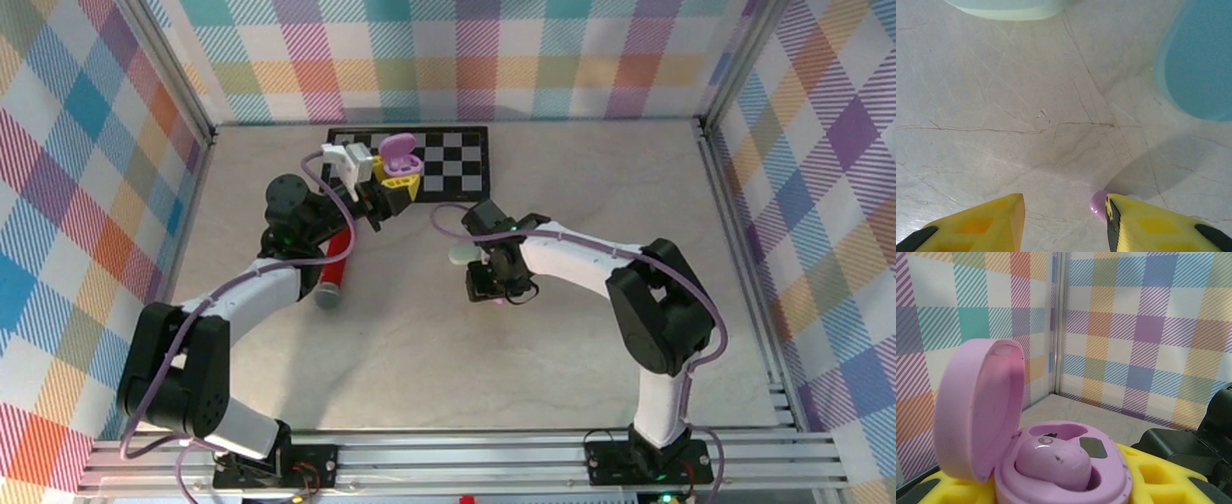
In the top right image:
Question: Tell me the distance between the point at (1134, 100) and the point at (1229, 183). [cm] Answer in JSON.
Answer: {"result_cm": 6.2}

Question: Given 6 centimetres, is the point at (1151, 195) nearer the camera than that? Answer in JSON.
Answer: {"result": false}

Question: Give me the range from the camera to the point at (992, 35). [cm] Answer in JSON.
Answer: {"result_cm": 9.9}

Question: The point at (1104, 176) — depth? [cm] Answer in JSON.
Answer: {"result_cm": 10.9}

Question: How far is the point at (1151, 195) away from the point at (992, 35)? [cm] Answer in JSON.
Answer: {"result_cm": 11.4}

Question: Kindly provide the distance between the point at (1001, 66) and the point at (1104, 176). [cm] Answer in JSON.
Answer: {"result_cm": 7.7}

